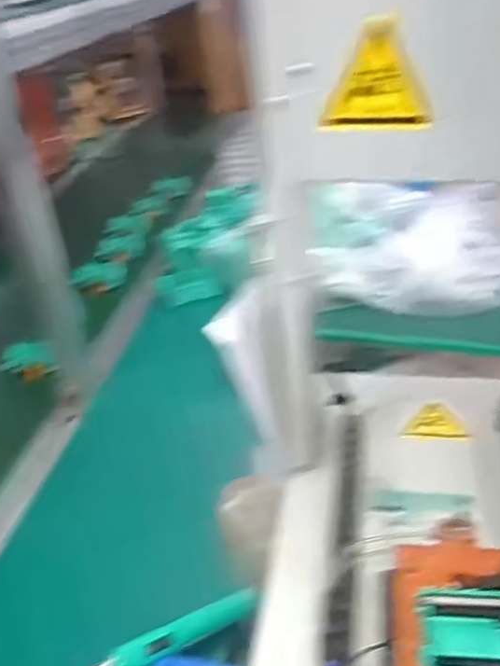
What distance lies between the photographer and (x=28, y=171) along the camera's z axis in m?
0.83

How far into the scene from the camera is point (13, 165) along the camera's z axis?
814mm

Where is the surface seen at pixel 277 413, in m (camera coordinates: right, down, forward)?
(0.031, 0.085, 0.609)

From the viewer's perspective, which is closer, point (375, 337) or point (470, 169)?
point (470, 169)

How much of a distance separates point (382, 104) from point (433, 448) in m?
0.38

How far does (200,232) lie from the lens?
141.2cm

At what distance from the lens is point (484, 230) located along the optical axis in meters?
1.17

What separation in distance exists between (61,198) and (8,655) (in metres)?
2.24

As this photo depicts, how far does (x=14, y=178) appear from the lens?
823 mm

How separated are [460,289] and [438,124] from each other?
25.28 inches

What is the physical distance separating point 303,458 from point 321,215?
693mm

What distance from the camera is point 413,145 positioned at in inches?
25.19

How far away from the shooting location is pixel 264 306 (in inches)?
21.09

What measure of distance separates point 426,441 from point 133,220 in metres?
1.16

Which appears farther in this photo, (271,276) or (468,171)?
(468,171)

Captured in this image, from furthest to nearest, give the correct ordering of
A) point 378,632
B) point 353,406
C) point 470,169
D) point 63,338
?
point 63,338 > point 353,406 > point 470,169 > point 378,632

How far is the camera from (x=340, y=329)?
3.882ft

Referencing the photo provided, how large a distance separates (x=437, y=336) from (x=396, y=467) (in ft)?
1.79

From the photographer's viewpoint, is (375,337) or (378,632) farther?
(375,337)

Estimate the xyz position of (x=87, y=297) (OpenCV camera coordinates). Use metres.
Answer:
(-0.320, -0.060, 1.295)

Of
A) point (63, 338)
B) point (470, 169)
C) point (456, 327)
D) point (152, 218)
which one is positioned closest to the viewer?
point (470, 169)

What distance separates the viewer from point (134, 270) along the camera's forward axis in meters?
1.40

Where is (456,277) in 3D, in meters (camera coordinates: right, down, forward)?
(0.419, -0.104, 1.194)
